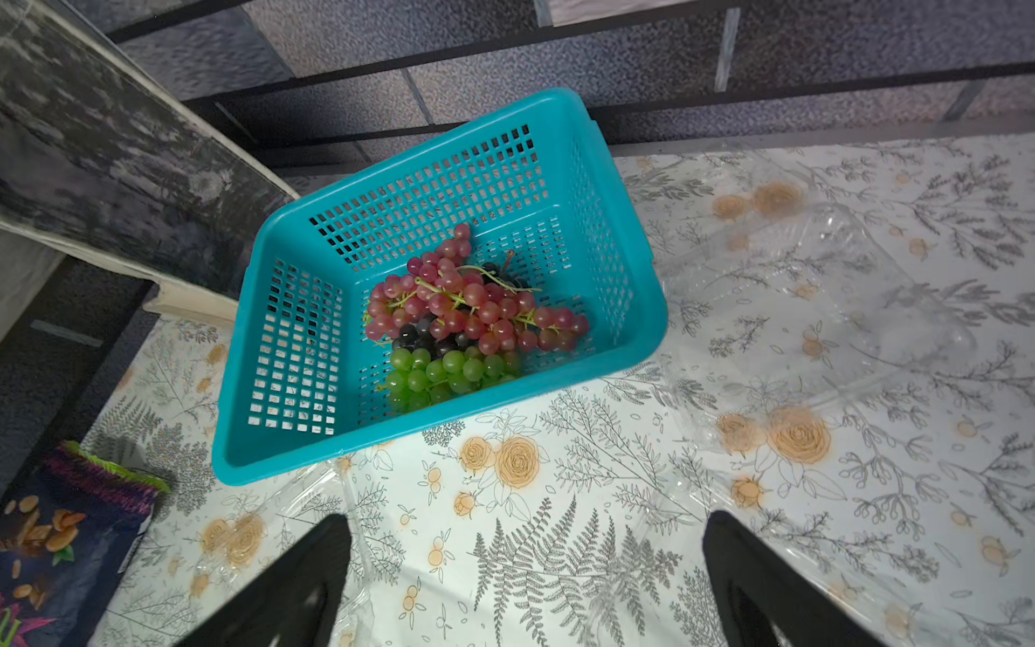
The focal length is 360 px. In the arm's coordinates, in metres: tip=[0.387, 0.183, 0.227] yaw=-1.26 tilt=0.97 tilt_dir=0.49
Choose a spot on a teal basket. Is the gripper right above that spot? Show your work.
Teal basket: pixel (519, 173)
Where the gripper would land: (597, 532)
Offset right in the picture ≈ -0.047 m
Offset up in the picture ≈ 0.314 m
Picture right, in the arm's axes = (cos(yaw), sin(yaw)) = (cos(-1.26), sin(-1.26)) = (0.306, -0.952)
Picture up, in the arm's axes = (-sin(yaw), cos(yaw)) = (0.952, 0.306)
Move = offset right · picture right + offset up · picture up = -0.047 · (0.306, -0.952) + 0.314 · (0.952, 0.306) = (0.285, 0.141) m
New position = tip + move = (0.387, 0.183) + (0.285, 0.141) = (0.672, 0.324) m
Distance to move = √(0.285² + 0.141²) = 0.318 m
Lined up (within 0.02 m)? 0.318 ≥ 0.02, so no
